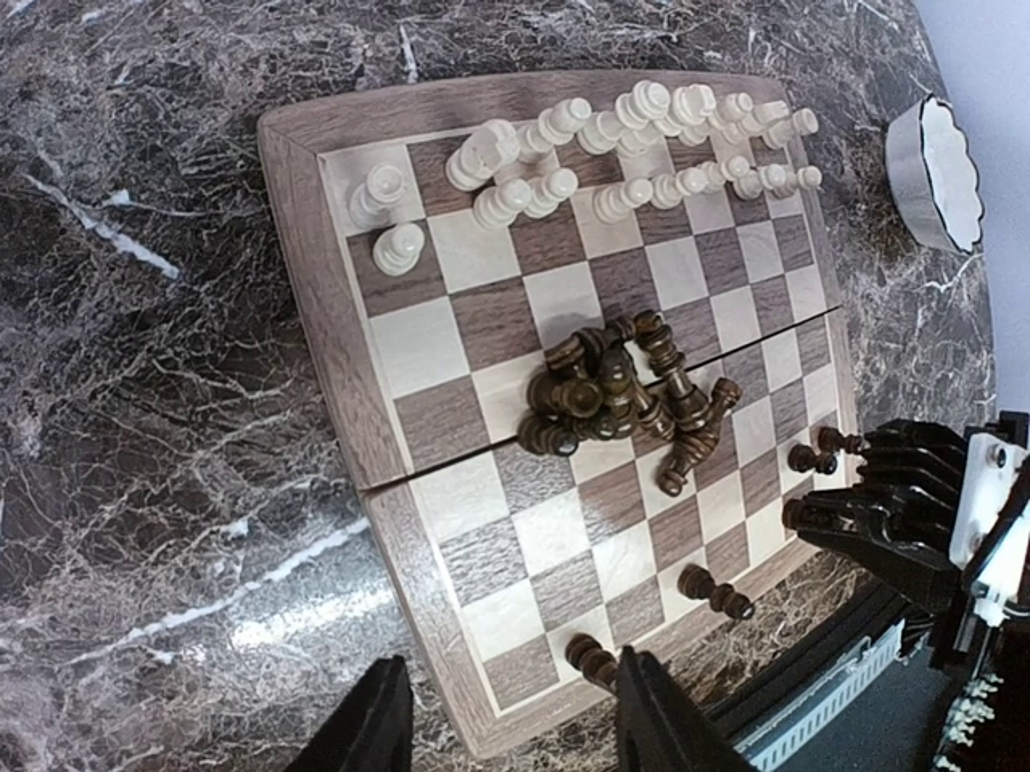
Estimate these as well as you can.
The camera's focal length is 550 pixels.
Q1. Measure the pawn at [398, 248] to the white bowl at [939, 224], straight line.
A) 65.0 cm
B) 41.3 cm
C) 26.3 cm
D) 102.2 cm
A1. B

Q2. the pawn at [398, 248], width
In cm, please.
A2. 1.4 cm

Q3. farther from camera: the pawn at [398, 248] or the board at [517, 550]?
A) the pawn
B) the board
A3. B

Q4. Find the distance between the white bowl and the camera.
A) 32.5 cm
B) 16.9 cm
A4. A

